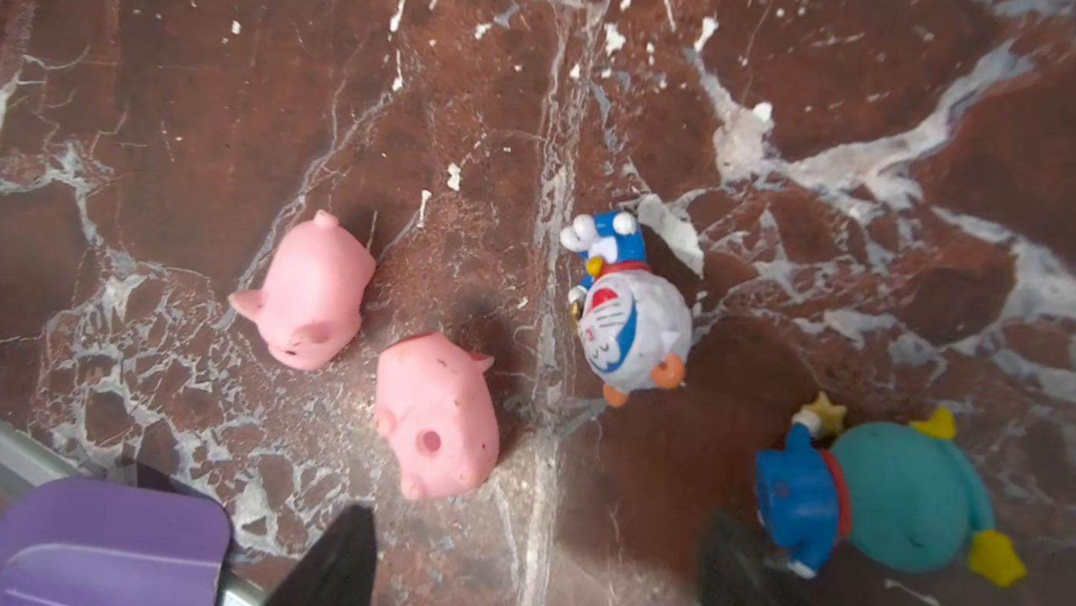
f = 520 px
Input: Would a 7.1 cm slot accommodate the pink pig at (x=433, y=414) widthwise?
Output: yes
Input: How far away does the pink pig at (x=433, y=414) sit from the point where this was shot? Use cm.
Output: 14.2
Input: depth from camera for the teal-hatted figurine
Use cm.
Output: 11.6
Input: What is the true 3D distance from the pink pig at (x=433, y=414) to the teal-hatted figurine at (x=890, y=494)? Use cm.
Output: 11.0
